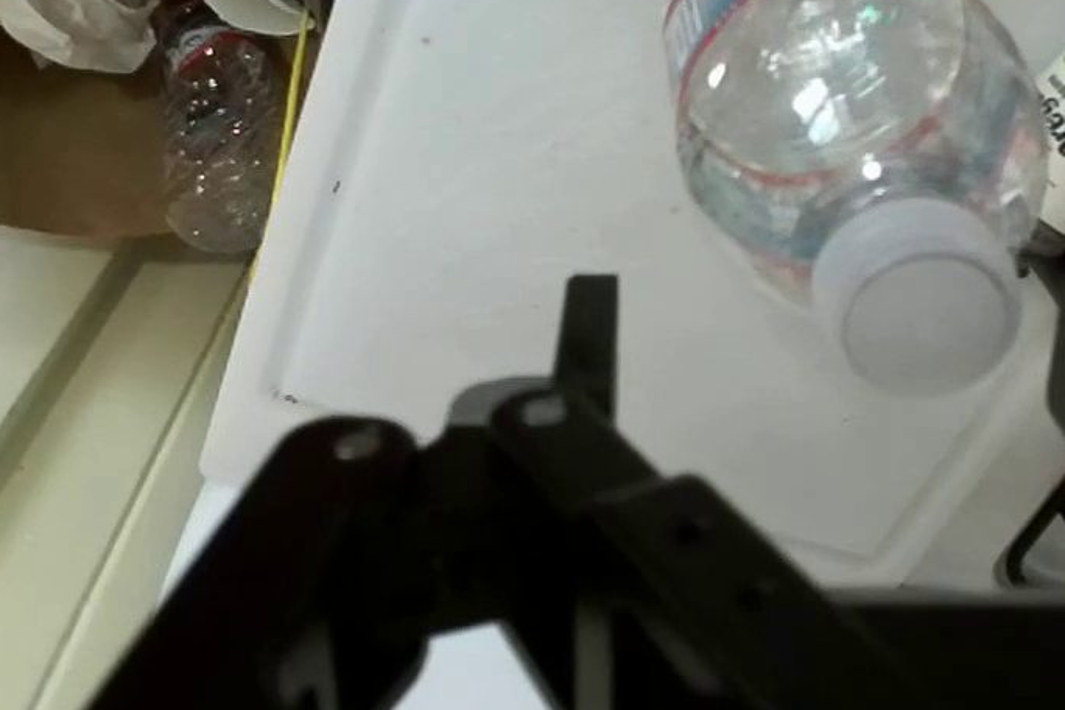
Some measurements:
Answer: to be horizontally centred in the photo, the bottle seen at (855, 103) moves left.
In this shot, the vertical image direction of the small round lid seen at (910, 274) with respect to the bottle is down.
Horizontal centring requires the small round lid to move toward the left.
